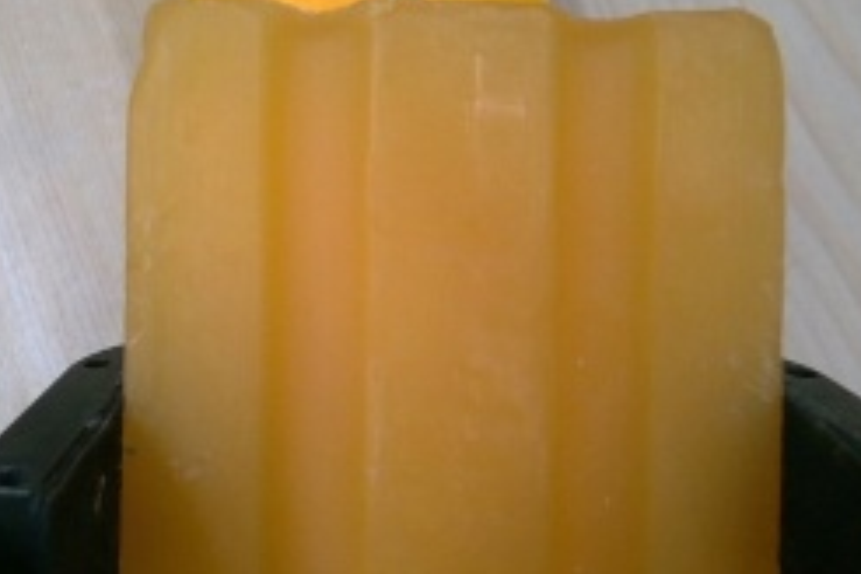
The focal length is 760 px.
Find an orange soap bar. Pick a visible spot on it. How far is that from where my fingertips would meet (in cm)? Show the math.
Where the fingertips would meet: at (419, 372), depth ≈ 11.2 cm
Orange soap bar: at (453, 383), depth ≈ 7.3 cm
Ahead = object depth - fingertip depth = 7.3 - 11.2 = -3.9 cm
Right of the fingertips ≈ 0.0 cm
Down from the fingertips ≈ -0.1 cm
Straight-line distance = √(ahead² + right² + down²) = √((-3.9)² + 0.0² + (-0.1)²) = 3.9 cm
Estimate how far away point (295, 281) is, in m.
0.075
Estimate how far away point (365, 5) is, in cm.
7.4
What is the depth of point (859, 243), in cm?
20.8
